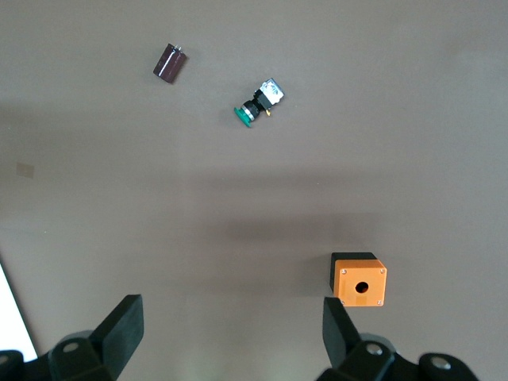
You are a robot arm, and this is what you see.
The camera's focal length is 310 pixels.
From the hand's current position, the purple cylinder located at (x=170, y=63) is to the left.
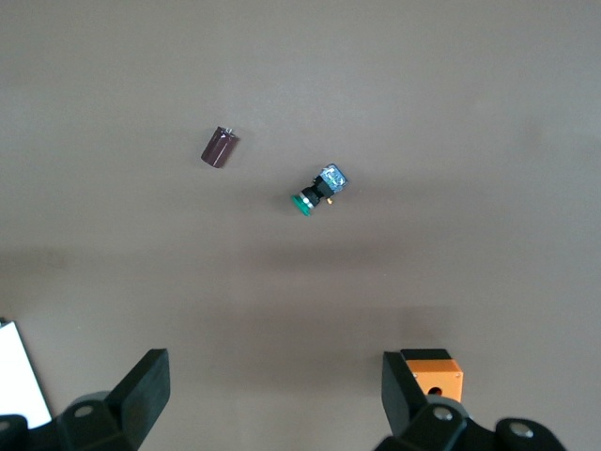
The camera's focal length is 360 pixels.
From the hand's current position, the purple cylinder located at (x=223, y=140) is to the left.
